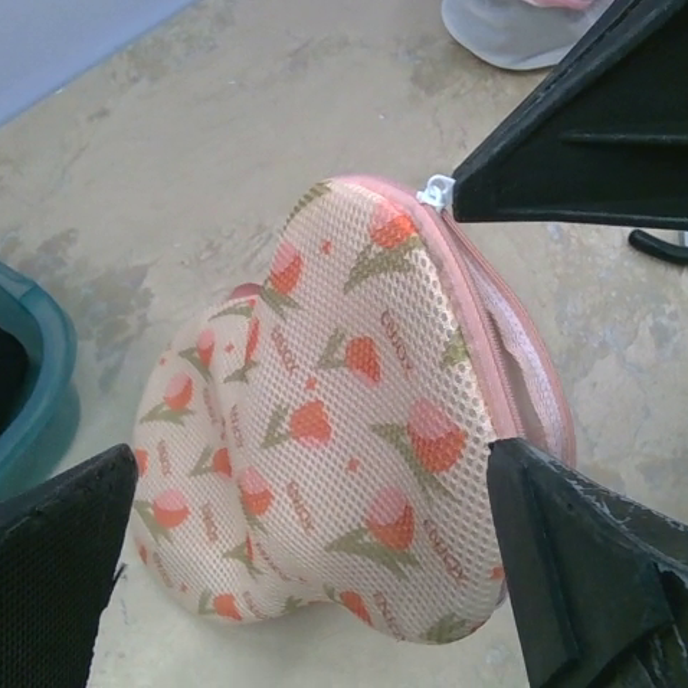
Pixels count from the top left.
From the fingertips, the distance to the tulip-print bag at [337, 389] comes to 2.7 inches.
